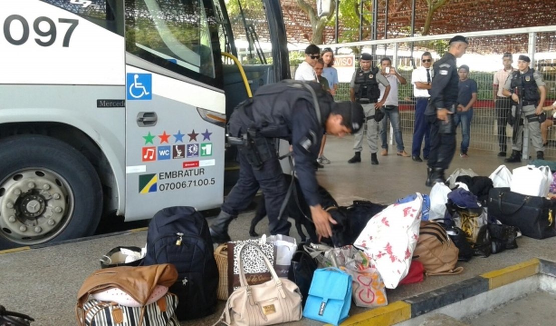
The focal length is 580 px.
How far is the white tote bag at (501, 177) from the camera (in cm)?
621.5
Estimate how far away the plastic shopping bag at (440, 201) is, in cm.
550.4
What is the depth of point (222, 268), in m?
3.795
